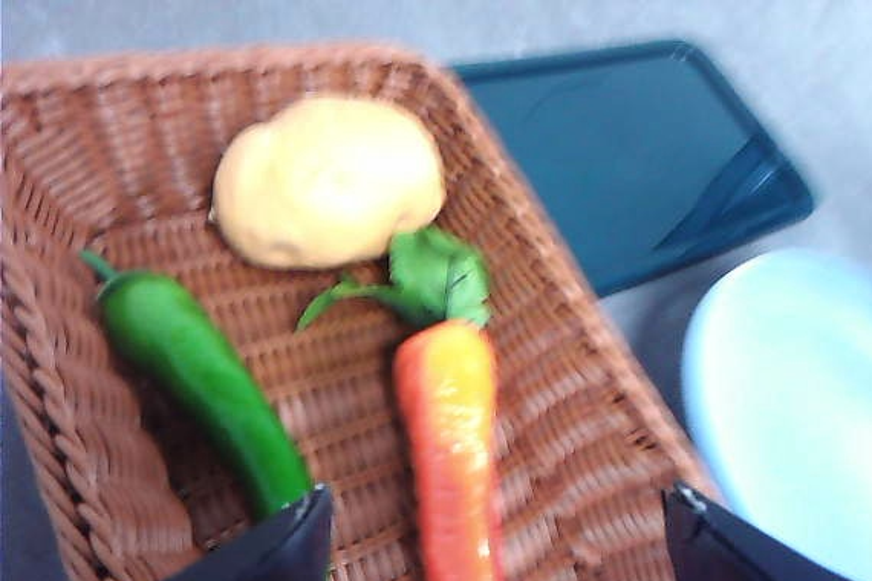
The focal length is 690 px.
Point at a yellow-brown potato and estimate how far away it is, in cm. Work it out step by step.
Position in the image: (329, 182)
Edges: (214, 181), (444, 181)
Size in the image = 444 - 214 = 230 px
True size: about 9.2 cm
Distance from the camera = focal length * true size / size in the image = 690 * 9.2 / 230 = 27.6 cm
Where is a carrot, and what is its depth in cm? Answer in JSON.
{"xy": [450, 505], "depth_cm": 25.4}
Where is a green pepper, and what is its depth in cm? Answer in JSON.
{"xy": [199, 373], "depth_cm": 23.7}
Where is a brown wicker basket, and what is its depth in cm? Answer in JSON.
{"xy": [580, 413], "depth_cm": 28.2}
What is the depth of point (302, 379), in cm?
28.1
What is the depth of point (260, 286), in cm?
29.4
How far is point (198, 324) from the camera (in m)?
0.24
